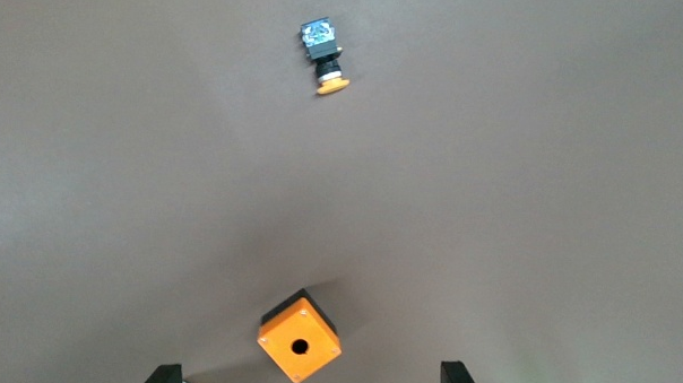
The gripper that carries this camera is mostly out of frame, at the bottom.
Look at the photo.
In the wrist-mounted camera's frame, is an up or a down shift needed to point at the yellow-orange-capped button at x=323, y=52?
up

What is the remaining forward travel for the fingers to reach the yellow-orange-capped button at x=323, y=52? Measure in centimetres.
35.3

